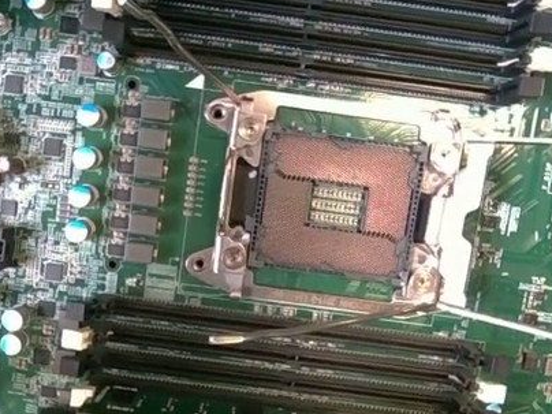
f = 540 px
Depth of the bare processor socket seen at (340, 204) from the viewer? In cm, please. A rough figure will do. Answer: 20
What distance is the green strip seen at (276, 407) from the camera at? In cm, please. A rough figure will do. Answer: 20
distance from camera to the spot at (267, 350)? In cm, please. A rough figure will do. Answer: 20
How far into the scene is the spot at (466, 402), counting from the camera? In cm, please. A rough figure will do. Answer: 20
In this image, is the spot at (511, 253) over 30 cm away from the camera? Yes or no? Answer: No
